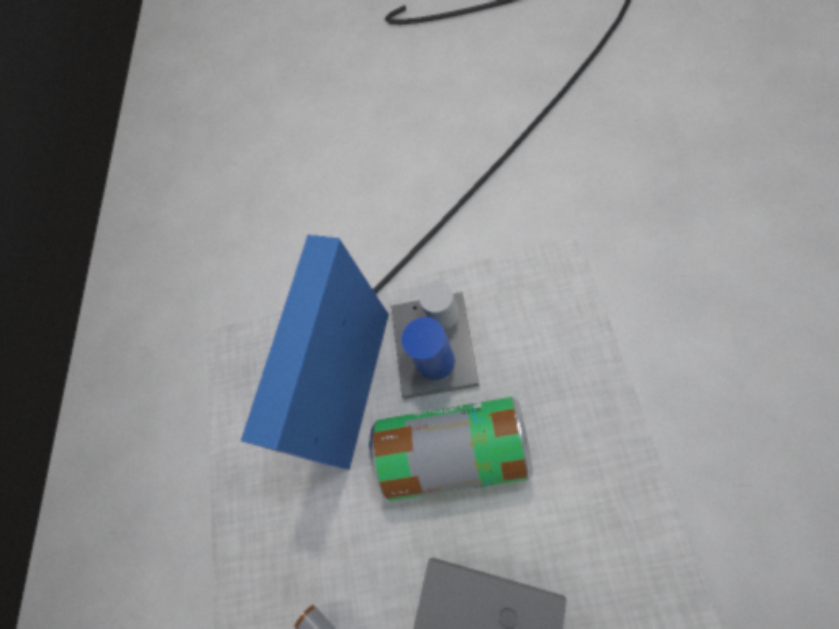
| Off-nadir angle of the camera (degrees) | 24 |
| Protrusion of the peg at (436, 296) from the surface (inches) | 1.7 |
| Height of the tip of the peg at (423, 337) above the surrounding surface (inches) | 2.6 |
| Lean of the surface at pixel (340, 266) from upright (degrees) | 2 |
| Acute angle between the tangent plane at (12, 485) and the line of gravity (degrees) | 0 |
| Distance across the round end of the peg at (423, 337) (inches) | 1.4 |
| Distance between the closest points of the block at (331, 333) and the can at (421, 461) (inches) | 0.9 |
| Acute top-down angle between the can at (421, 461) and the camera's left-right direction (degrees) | 8 |
